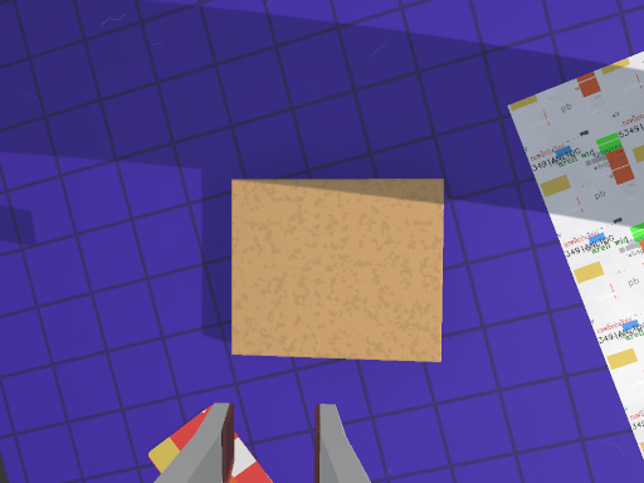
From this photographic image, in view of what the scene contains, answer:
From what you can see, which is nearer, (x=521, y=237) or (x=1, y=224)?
(x=521, y=237)

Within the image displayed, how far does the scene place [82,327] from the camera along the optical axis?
1.090 ft

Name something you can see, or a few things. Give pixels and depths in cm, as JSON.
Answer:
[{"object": "box", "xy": [337, 268], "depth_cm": 29.2}]

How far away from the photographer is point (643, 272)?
0.964 ft

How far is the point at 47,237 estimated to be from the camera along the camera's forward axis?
332 millimetres

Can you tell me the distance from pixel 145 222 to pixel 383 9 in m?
0.187

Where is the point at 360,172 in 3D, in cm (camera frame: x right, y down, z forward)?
(2.2, -4.0, 30.9)

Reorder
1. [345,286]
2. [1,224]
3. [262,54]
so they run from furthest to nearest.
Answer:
[1,224] > [262,54] > [345,286]

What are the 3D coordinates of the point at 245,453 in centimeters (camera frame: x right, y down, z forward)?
(-4.6, 12.8, 32.3)

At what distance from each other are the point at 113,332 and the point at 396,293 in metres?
0.176

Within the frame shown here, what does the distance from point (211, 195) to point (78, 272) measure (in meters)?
0.097

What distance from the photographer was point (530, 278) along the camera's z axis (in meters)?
0.301

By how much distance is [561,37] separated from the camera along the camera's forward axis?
0.294 meters

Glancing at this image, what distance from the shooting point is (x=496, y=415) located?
30.6 centimetres

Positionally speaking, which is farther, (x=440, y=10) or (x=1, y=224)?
(x=1, y=224)

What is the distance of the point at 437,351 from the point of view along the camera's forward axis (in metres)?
0.288

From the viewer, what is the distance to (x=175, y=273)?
0.324 m

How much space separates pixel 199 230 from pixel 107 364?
102 millimetres
